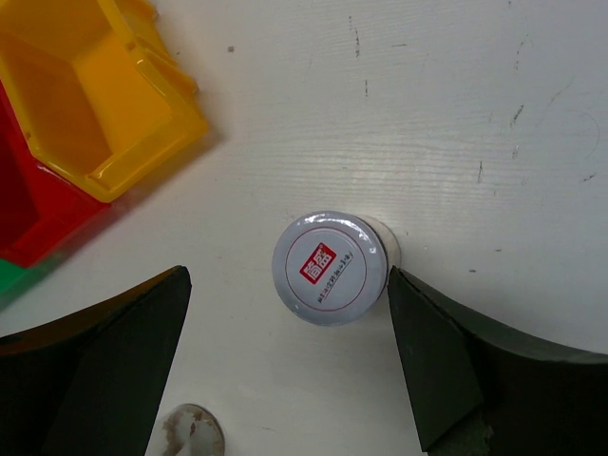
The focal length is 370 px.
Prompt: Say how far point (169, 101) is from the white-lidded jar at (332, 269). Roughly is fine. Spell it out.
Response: Seven inches.

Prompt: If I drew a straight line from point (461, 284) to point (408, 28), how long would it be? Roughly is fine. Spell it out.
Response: Seven inches.

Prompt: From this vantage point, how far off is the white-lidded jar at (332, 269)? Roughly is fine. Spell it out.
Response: Eight inches.

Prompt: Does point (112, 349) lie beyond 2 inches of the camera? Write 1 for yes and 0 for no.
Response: 1

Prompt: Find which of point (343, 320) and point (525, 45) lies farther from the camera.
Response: Point (525, 45).

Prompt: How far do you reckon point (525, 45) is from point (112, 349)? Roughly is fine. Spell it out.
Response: Twelve inches.

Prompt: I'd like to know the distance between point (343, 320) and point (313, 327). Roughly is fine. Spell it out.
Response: Four inches.

